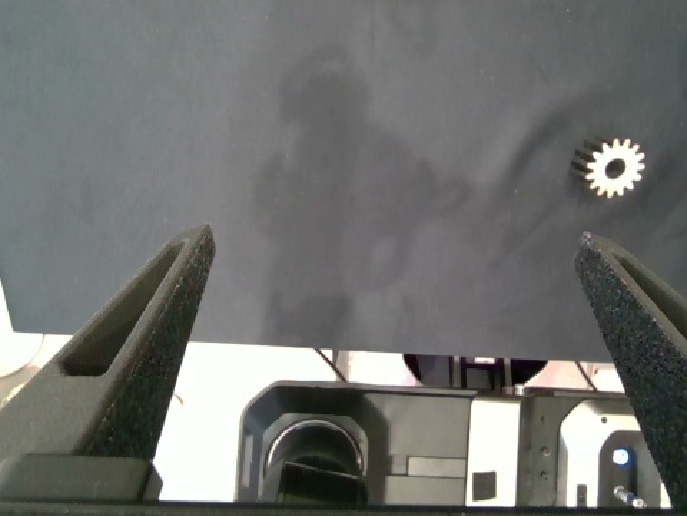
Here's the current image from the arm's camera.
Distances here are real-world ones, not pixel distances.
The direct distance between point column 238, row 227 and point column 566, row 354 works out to 30.7 cm.
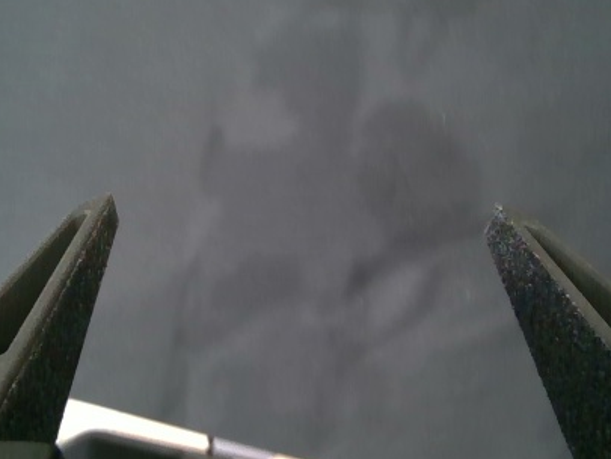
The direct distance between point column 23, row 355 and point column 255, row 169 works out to 23.6 cm.
